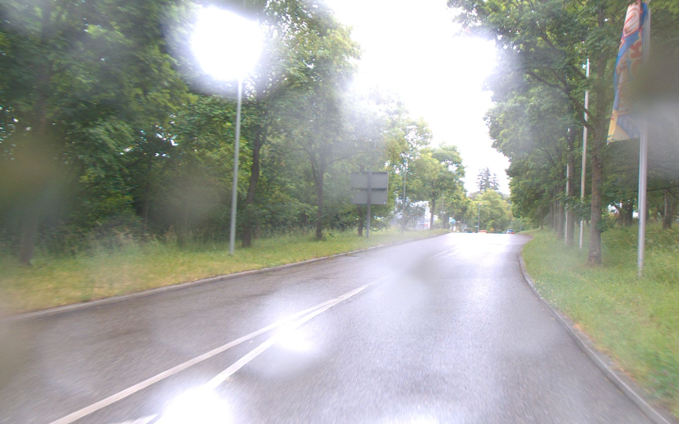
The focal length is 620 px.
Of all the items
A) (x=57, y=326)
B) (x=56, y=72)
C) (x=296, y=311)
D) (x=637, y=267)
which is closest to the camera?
(x=57, y=326)

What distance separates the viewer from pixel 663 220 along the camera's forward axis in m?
13.7

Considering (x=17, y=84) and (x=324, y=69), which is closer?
(x=17, y=84)

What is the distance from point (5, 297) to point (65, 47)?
172 inches

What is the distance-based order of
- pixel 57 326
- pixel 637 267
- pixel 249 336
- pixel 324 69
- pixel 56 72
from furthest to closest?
1. pixel 324 69
2. pixel 56 72
3. pixel 637 267
4. pixel 57 326
5. pixel 249 336

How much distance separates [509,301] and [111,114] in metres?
9.22

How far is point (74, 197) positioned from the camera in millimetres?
26096

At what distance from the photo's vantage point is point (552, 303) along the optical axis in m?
10.2

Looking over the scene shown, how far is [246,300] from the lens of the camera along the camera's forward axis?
1104 centimetres

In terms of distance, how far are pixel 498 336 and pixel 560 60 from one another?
9.76 meters

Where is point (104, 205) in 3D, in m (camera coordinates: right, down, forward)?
(-11.03, -0.30, 29.21)

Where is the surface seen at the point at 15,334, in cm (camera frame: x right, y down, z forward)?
(-410, 147, 790)

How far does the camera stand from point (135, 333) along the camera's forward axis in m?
7.71

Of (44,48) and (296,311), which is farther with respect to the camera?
(44,48)

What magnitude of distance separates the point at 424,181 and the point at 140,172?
131 ft

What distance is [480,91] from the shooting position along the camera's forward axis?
1821 cm

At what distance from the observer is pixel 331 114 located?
23.7 metres

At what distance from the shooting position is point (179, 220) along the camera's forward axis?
4107cm

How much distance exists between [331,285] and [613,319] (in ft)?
23.9

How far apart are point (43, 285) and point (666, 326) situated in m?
9.52

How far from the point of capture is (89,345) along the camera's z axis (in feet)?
23.3

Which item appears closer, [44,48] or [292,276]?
[44,48]

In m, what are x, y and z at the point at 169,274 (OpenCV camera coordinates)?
(-3.67, 1.29, 13.42)
